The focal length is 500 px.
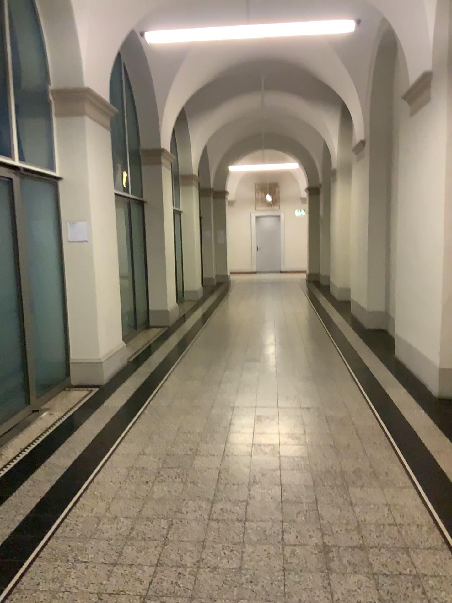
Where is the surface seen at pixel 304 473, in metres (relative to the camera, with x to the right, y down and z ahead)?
(0.50, 1.14, 3.21)

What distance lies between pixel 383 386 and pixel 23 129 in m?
4.11

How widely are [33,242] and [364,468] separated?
140 inches

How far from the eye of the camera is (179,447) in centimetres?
366

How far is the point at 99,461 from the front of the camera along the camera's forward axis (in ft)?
11.4

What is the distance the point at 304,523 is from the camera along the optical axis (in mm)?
2672

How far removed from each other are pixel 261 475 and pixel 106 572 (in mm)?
1176

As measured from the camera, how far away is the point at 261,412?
4.35 meters

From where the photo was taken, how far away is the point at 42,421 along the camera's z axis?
421 cm

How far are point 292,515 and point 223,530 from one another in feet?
1.28

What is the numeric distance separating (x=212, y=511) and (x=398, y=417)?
6.44ft

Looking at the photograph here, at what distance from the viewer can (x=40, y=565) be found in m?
2.38

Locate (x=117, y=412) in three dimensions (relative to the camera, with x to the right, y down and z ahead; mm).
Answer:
(-953, 1041, 4453)

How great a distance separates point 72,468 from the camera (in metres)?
3.37

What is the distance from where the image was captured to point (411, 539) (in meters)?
2.51

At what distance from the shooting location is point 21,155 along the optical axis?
4445 millimetres

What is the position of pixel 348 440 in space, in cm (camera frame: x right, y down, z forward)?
(91, 107, 369)
